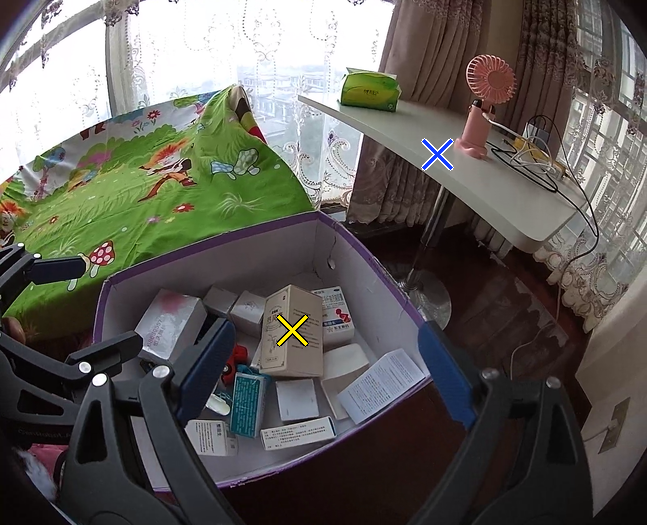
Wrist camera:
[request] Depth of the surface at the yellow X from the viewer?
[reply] around 0.245 m
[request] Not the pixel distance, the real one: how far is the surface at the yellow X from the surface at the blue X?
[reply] around 0.300 m
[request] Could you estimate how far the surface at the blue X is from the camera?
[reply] around 0.311 m
